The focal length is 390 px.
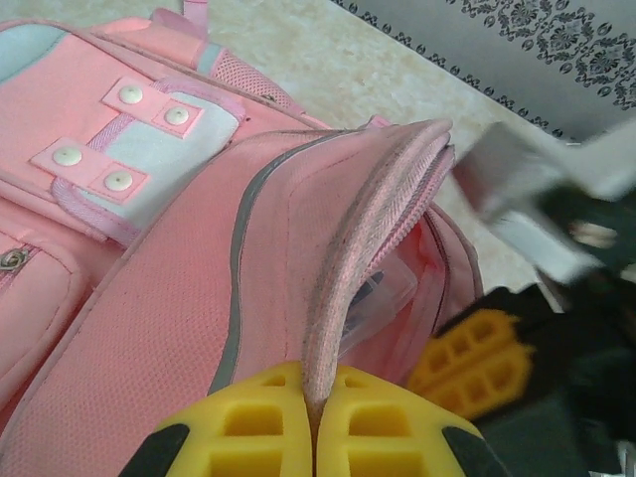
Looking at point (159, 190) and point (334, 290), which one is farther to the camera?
point (159, 190)

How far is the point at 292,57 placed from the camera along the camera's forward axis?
0.434m

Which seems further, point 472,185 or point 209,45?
point 209,45

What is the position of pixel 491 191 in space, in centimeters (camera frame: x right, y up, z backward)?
(4.9, 1.4, -10.6)

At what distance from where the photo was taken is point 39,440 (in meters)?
0.142

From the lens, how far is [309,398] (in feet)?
0.242

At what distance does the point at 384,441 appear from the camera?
60 millimetres

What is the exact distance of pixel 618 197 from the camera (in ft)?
0.307

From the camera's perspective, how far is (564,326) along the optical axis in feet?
0.422

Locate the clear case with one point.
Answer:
[393, 288]

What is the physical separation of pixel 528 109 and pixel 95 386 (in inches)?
24.72

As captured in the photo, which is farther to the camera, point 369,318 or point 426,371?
point 369,318

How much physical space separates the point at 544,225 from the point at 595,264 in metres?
0.019

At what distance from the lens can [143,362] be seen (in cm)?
15.3

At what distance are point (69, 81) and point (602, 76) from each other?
59.4 centimetres

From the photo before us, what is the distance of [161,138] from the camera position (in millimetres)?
238

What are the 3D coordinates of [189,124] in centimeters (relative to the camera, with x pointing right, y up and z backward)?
(-7.8, 7.4, -24.7)

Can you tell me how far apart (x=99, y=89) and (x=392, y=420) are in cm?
26.1
